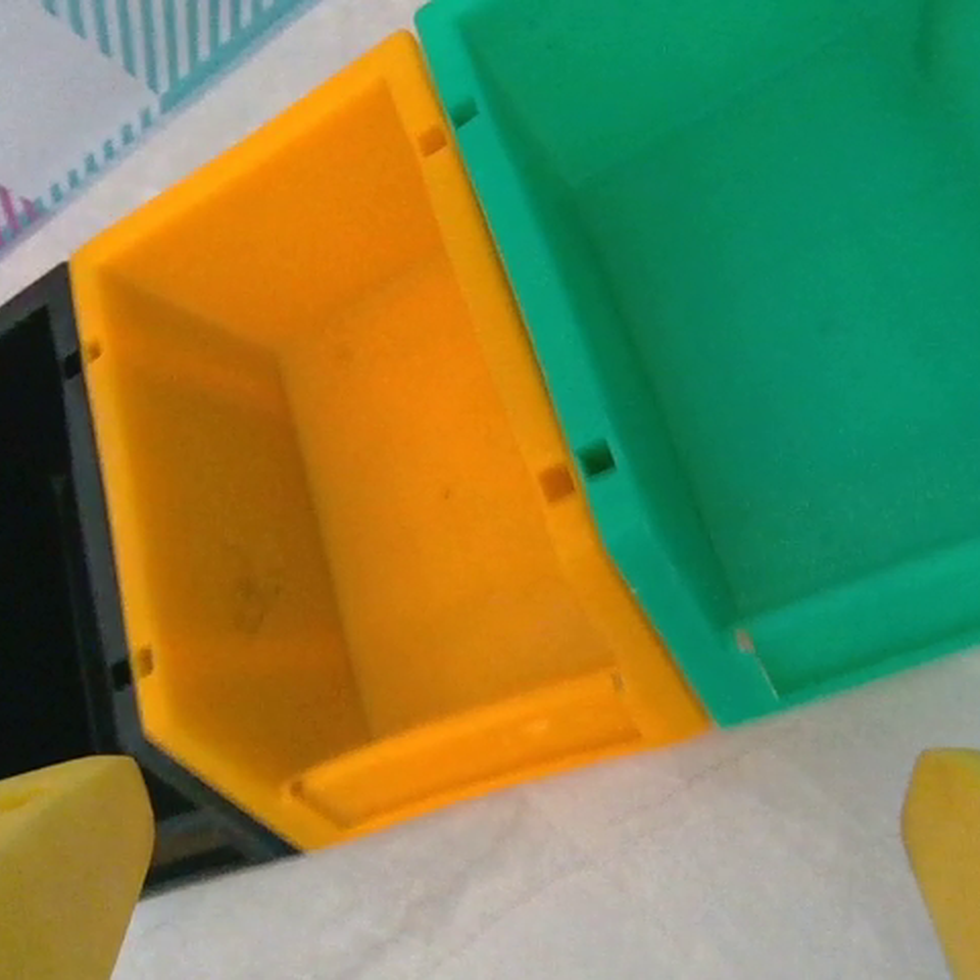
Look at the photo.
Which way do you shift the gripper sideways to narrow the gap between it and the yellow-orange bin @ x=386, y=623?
left
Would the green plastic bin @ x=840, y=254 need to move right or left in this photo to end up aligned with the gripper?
left
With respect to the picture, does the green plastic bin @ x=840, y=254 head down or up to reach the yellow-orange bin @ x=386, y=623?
down
